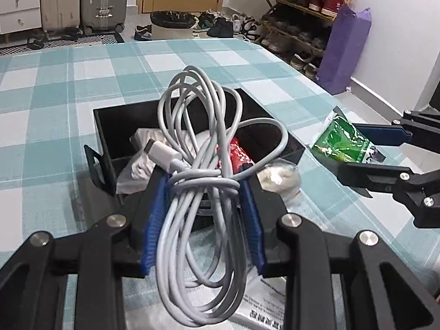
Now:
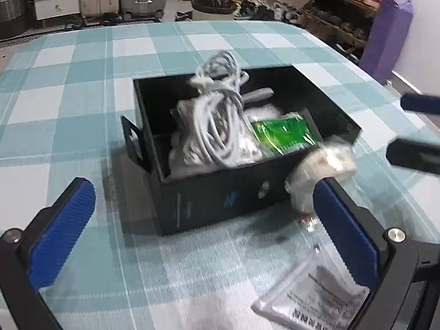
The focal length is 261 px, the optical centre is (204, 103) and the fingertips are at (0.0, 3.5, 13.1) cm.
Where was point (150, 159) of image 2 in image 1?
[112, 182]
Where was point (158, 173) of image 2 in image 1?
[118, 196]
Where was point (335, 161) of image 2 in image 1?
[278, 179]
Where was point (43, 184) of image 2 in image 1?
[18, 207]
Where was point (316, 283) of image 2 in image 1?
[269, 287]
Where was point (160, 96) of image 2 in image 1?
[119, 122]
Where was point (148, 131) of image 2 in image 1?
[108, 158]
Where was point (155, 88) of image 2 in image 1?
[114, 116]
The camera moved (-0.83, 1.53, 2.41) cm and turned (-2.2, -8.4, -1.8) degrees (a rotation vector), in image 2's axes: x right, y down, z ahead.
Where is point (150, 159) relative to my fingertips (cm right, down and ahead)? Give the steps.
In image 1: (112, 182)
Lens distortion: too large to triangulate
Depth by eye ~ 16.9 cm
Right of the camera = (x - centre x) * depth / focal length = (150 - 204) * 16.9 / 261 = -3.5 cm
Down from the camera = (y - centre y) * depth / focal length = (159 - 103) * 16.9 / 261 = 3.6 cm
From the fingertips = (right, down, depth) - fingertips = (-3.5, 3.6, 16.9) - (0.0, 3.5, 13.1) = (-3.5, 0.1, 3.8) cm
Would the fingertips close on that exact spot? no
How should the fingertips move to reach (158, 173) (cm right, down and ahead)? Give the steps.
In image 1: (118, 196)
Lens distortion: too large to triangulate
Depth by eye ~ 14.7 cm
Right of the camera ~ -2.7 cm
Down from the camera ~ 4.1 cm
From the fingertips = (right, down, depth) - fingertips = (-2.7, 4.1, 14.7) - (0.0, 3.5, 13.1) = (-2.7, 0.6, 1.6) cm
Would the fingertips close on that exact spot? maybe
